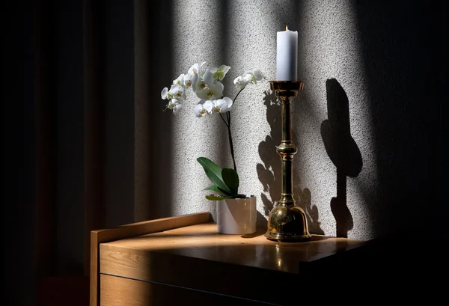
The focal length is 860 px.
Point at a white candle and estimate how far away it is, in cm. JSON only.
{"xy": [286, 55], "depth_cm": 261.9}
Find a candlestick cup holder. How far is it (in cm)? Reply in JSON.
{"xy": [287, 206], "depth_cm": 263.9}
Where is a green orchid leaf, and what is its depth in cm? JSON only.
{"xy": [213, 173], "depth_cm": 281.9}
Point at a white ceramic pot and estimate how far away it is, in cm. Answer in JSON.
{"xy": [236, 215], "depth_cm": 274.0}
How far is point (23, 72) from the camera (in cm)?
348.4
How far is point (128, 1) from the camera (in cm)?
318.1
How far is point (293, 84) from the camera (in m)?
2.62
